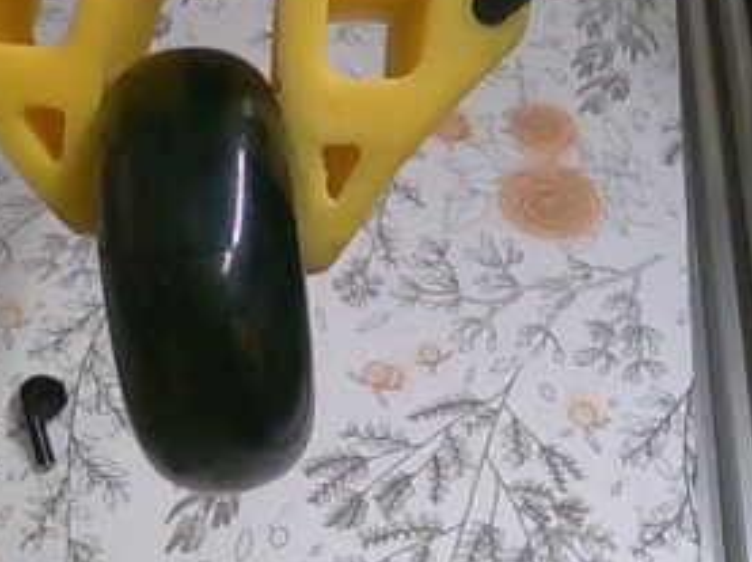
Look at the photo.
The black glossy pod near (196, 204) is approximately 19 millimetres in width.
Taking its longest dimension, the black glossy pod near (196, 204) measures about 45 millimetres.
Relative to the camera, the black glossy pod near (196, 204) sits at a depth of 99 millimetres.
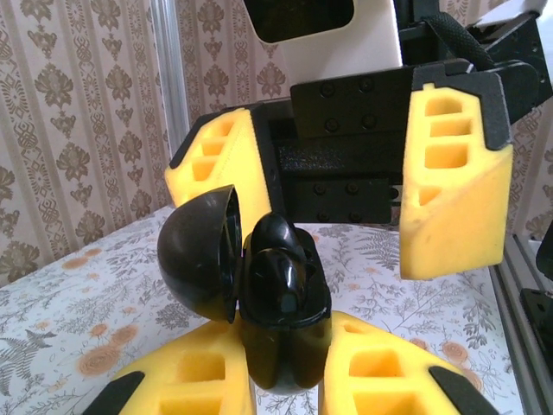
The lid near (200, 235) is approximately 18 millimetres in width.
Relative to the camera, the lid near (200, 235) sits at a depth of 68 millimetres.
